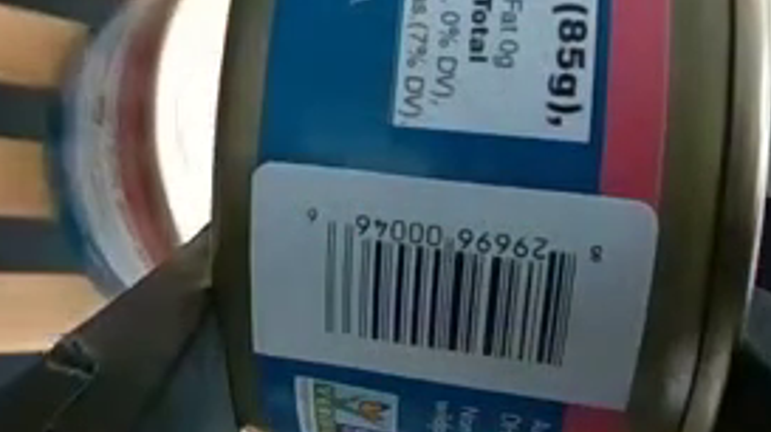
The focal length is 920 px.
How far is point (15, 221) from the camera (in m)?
0.184
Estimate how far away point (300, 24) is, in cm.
8.0
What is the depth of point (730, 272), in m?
0.073
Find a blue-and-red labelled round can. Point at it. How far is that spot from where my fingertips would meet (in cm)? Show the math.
Where the fingertips would meet: pixel (440, 269), depth ≈ 10.9 cm
Blue-and-red labelled round can: pixel (501, 74), depth ≈ 7.6 cm
Forward = object depth − fingertip depth = 7.6 − 10.9 = -3.3 cm
Right of the fingertips ≈ 0.2 cm
Down from the fingertips ≈ -2.2 cm
Straight-line distance = √(forward² + right² + down²) = √((-3.3)² + 0.2² + (-2.2)²) = 4.0 cm
